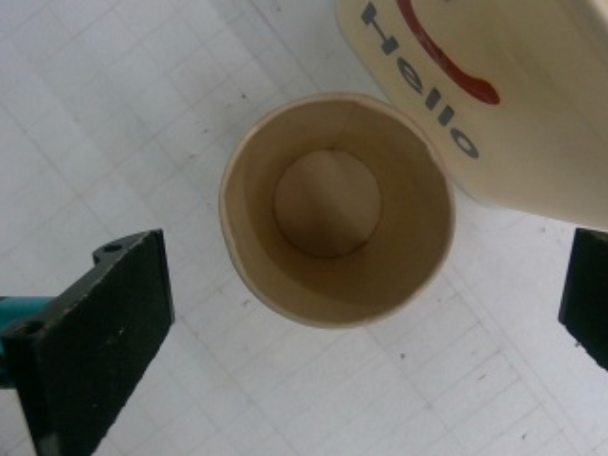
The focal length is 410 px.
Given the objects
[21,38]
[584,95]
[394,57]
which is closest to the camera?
[584,95]

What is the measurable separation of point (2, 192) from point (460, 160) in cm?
21.7

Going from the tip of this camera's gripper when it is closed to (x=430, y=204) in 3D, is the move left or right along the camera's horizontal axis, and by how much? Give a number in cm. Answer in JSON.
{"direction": "right", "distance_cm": 3.1}

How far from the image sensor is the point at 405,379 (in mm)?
213

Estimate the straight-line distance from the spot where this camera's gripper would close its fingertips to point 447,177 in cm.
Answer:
4.0

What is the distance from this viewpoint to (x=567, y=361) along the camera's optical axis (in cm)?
21.2

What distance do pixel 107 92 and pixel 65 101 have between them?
0.068 ft

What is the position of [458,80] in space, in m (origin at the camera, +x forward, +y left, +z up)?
(0.120, -0.046, 0.044)

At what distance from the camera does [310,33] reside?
0.20 meters

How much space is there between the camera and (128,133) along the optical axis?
0.20 meters

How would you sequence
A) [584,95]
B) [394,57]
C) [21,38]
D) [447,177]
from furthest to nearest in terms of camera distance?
[21,38], [394,57], [447,177], [584,95]

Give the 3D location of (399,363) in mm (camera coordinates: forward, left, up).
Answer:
(212, -50, -70)

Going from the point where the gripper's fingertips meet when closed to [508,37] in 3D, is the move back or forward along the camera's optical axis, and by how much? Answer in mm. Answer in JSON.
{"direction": "back", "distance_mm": 26}

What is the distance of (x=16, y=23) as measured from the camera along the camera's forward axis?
0.655 ft

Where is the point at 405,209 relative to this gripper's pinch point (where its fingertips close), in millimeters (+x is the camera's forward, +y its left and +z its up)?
(58, -29, 14)

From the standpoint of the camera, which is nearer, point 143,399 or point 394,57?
point 394,57

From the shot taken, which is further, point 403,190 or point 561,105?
point 403,190

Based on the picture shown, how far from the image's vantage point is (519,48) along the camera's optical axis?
0.280 feet

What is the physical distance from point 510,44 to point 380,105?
41mm

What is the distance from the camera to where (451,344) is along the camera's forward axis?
8.31 inches

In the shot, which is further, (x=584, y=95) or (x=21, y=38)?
(x=21, y=38)

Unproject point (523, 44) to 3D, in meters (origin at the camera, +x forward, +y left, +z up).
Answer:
(0.083, -0.046, 0.038)

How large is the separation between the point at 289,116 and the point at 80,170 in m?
0.13

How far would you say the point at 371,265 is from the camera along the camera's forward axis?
172 mm

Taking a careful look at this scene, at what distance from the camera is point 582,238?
79 mm

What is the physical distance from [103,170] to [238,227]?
10.8cm

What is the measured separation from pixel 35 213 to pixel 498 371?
0.817 ft
